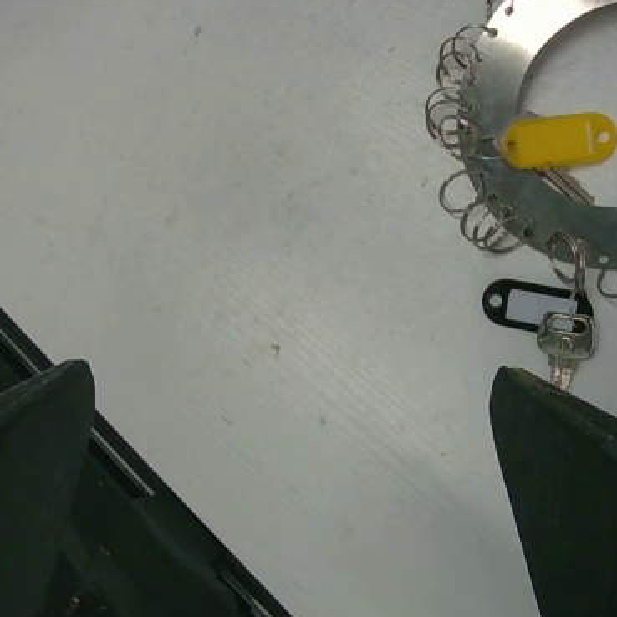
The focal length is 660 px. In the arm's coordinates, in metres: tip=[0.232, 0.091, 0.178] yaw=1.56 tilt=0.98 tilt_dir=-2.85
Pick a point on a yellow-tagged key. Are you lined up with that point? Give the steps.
Yellow-tagged key: pixel (535, 142)
Where the gripper would land if lowered straight down: (451, 353)
Gap right in the picture ≈ 0.041 m
Gap up in the picture ≈ 0.094 m
Picture right, in the arm's axes = (cos(yaw), sin(yaw)) = (cos(1.56), sin(1.56)) = (0.011, 1.000)
Picture up, in the arm's axes = (-sin(yaw), cos(yaw)) = (-1.000, 0.011)
Move = gap right × picture right + gap up × picture up = 0.041 × (0.011, 1.000) + 0.094 × (-1.000, 0.011) = (-0.094, 0.042) m
New position = tip + move = (0.232, 0.091) + (-0.094, 0.042) = (0.138, 0.133) m
Length of the move = √((-0.094)² + 0.042²) = 0.103 m
Lined up (within 0.02 m)? 0.103 ≥ 0.02, so no
